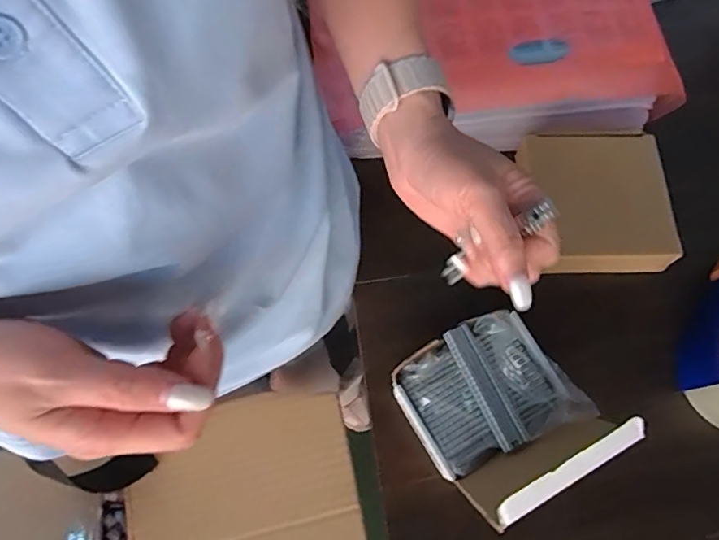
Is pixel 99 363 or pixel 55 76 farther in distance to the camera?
pixel 99 363

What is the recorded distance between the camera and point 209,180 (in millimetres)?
261

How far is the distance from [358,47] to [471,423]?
273 mm

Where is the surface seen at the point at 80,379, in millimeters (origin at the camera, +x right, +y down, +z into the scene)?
(-112, 44, 218)

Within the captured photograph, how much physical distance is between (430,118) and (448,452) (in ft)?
0.797

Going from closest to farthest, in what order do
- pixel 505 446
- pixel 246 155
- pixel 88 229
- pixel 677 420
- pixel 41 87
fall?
pixel 41 87
pixel 88 229
pixel 246 155
pixel 505 446
pixel 677 420

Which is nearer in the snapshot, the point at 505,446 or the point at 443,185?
the point at 443,185

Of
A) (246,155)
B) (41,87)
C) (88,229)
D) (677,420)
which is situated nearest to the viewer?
(41,87)

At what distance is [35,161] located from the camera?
0.180 m

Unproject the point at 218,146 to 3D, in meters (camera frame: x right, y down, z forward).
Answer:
(-0.067, -0.059, 0.252)

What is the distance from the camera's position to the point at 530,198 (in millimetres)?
268

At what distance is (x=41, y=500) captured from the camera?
0.458 metres

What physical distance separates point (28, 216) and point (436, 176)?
0.179m

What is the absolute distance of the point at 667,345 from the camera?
449mm

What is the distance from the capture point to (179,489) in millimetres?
450

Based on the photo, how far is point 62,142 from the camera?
0.181 meters

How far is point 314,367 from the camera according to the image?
0.565 meters

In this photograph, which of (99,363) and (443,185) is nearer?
(99,363)

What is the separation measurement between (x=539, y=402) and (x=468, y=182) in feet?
0.670

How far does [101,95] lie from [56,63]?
1.5cm

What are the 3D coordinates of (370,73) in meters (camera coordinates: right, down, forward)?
(0.007, -0.112, 0.294)

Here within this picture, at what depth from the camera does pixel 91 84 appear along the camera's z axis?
17.3 centimetres

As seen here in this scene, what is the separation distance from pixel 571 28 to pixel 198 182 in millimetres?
431
